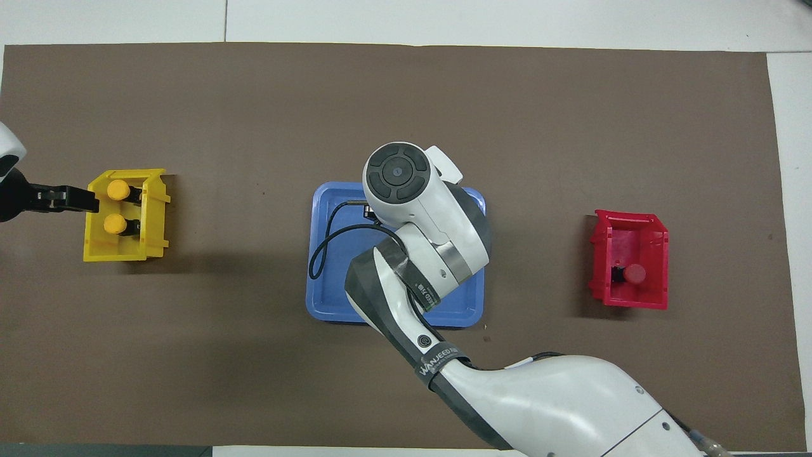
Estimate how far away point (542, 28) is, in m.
0.909
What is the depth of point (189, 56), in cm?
89.4
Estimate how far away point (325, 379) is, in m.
0.819
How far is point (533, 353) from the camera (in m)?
0.836
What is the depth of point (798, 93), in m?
0.885
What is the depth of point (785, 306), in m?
0.841
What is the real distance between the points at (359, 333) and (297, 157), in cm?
37.1
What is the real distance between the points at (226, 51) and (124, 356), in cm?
63.3
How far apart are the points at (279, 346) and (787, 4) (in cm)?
125.9
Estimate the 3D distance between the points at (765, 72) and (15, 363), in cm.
159.0
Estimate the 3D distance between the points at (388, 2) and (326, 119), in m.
0.285
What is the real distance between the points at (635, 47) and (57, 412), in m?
1.342
